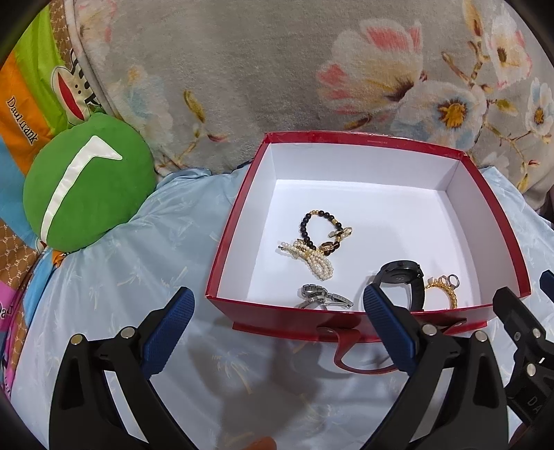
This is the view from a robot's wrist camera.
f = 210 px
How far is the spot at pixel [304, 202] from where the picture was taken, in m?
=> Approximately 0.317 meters.
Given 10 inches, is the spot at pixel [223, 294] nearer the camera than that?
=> Yes
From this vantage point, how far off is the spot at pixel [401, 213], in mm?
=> Approximately 282 millimeters.
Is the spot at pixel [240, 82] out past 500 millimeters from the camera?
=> No
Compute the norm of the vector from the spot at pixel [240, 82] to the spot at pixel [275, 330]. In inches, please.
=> Roughly 13.9 inches in a straight line.
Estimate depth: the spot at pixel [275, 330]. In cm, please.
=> Maybe 19.0 centimeters.
